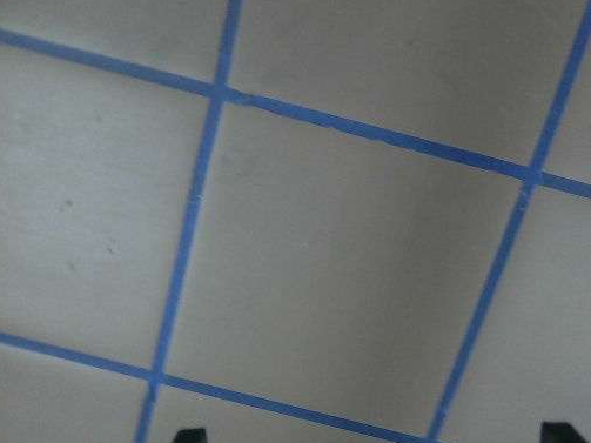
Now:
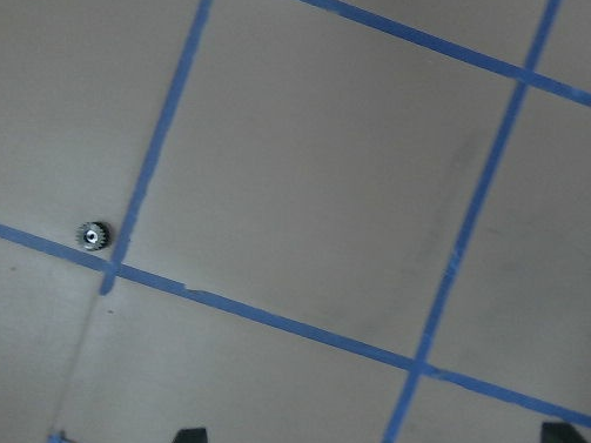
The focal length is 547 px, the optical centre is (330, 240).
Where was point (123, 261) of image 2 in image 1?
out of view
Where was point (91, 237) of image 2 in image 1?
out of view
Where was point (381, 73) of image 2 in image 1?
out of view
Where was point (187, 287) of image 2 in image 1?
out of view
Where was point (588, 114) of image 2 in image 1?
out of view
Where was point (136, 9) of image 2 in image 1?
out of view
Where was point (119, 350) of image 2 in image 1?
out of view
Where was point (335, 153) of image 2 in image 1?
out of view
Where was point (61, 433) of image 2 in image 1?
out of view
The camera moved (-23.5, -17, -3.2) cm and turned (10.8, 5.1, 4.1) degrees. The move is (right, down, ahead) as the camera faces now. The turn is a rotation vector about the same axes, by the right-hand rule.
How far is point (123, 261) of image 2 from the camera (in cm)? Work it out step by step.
Same point in image 1: out of view, so can't triangulate
Estimated depth ~ 41.5 cm
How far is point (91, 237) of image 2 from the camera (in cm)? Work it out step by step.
Same point in image 1: out of view, so can't triangulate
Estimated depth ~ 41.0 cm
